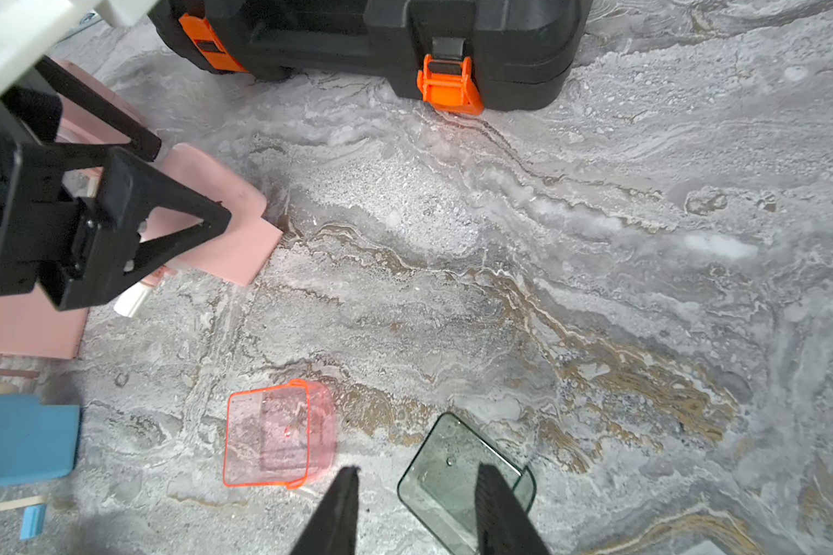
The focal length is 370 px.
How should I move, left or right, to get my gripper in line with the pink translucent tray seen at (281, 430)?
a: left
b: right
a: left
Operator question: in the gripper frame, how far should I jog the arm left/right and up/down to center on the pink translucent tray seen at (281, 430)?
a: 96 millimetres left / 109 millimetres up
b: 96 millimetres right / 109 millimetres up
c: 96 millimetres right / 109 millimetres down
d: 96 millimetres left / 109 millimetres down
d: 96 millimetres left / 109 millimetres down
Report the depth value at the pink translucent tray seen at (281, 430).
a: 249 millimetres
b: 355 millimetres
a: 249 millimetres
